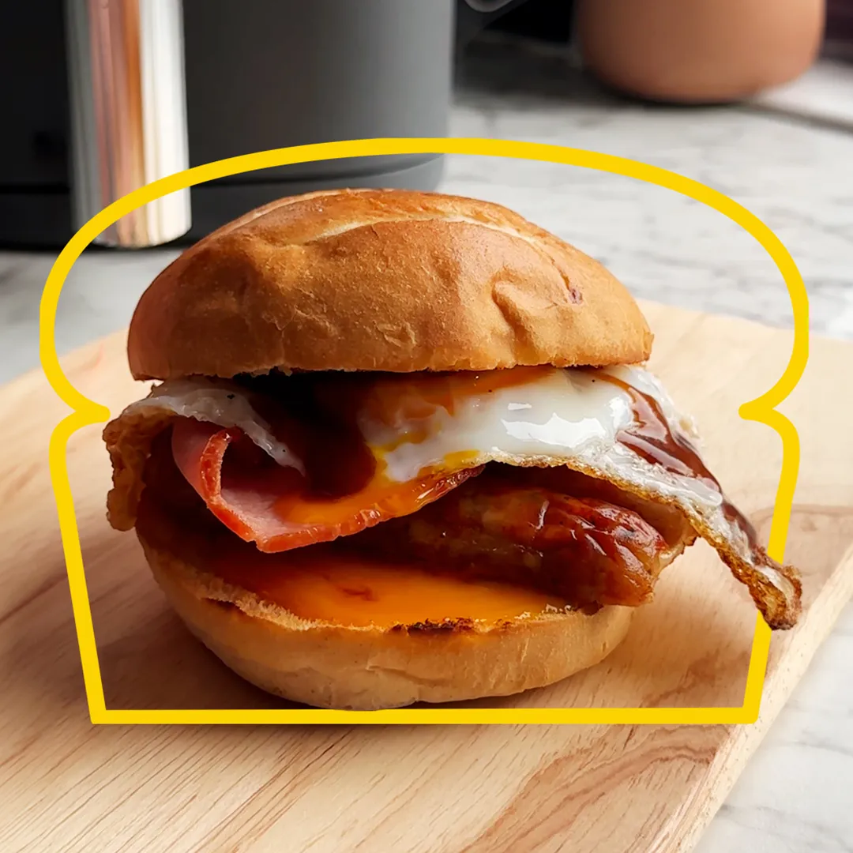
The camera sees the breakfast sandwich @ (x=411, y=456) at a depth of 365mm.
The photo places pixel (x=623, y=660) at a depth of 393mm.
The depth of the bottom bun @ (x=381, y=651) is 360mm.
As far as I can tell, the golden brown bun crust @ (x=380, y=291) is 353mm from the camera.
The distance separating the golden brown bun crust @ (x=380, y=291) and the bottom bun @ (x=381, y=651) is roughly 70mm.
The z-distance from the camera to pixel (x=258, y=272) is 360mm.
